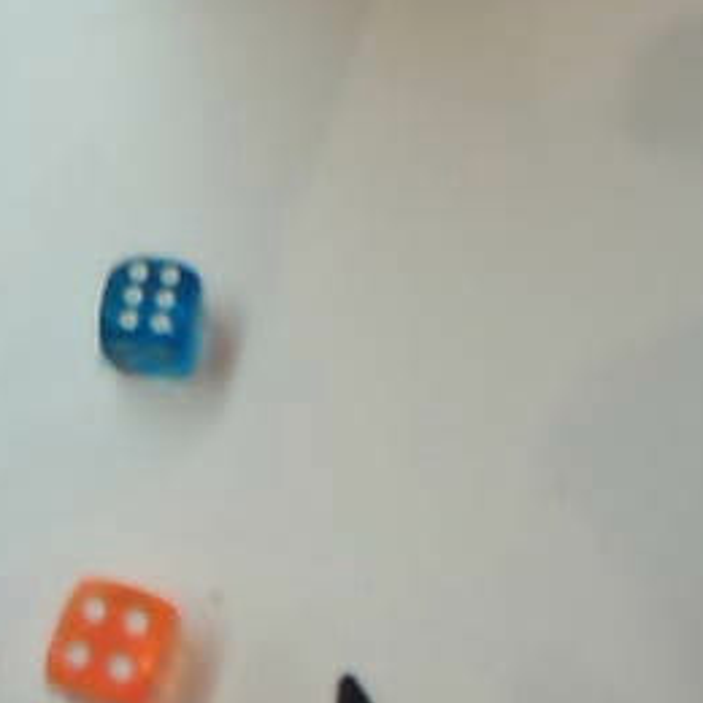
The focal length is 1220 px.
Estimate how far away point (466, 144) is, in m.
0.176
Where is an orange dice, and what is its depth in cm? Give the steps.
Location: (112, 650)
Endpoints: (58, 627), (171, 665)
Size in the image = sqrt((171 - 58)^2 + (665 - 627)^2) = 119 px
True size ≈ 1.3 cm
Distance from the camera = focal length * true size / size in the image = 1220 * 1.3 / 119 = 13.3 cm
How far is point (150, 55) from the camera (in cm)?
18.5
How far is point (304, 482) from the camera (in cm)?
15.2
